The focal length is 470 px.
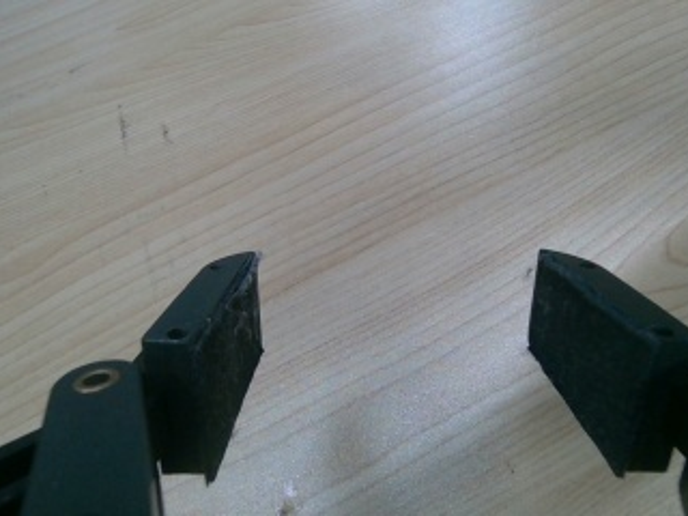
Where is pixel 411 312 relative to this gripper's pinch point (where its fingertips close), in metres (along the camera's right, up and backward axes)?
(0.012, -0.011, -0.046)

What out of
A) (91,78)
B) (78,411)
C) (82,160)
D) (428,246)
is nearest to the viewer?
(78,411)

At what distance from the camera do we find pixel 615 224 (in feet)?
0.53

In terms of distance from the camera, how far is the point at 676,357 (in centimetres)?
6.6

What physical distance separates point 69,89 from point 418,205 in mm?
221

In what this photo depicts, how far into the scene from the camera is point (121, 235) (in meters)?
0.20

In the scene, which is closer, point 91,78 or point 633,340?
point 633,340

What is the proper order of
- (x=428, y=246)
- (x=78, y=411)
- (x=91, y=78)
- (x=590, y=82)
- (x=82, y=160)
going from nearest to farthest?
(x=78, y=411) → (x=428, y=246) → (x=590, y=82) → (x=82, y=160) → (x=91, y=78)

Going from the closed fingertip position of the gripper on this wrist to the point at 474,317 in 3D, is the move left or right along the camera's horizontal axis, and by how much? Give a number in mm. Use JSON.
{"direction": "right", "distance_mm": 32}

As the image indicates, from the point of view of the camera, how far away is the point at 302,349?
0.16 metres

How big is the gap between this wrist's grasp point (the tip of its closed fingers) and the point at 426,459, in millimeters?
57

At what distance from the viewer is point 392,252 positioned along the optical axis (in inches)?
6.85

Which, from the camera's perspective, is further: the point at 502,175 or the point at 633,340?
the point at 502,175

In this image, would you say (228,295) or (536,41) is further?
(536,41)

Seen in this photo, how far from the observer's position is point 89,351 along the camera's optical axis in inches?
6.88

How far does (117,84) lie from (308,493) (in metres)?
0.24

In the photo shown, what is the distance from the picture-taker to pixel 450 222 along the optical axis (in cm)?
17.6

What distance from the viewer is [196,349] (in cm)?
7.1

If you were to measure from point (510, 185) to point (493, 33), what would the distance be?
0.10m

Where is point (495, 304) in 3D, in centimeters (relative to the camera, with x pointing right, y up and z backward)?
(5.1, -1.5, -15.6)

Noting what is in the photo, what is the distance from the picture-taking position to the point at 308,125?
0.22 meters

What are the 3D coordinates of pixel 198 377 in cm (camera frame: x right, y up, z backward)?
(-2.2, -1.8, -7.1)

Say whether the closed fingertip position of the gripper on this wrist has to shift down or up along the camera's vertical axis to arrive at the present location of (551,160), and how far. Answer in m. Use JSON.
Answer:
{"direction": "up", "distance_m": 0.046}

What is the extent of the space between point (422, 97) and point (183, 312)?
0.17 m

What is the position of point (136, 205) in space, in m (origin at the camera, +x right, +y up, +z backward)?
(-0.093, 0.024, -0.211)

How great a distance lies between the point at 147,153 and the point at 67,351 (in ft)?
0.33
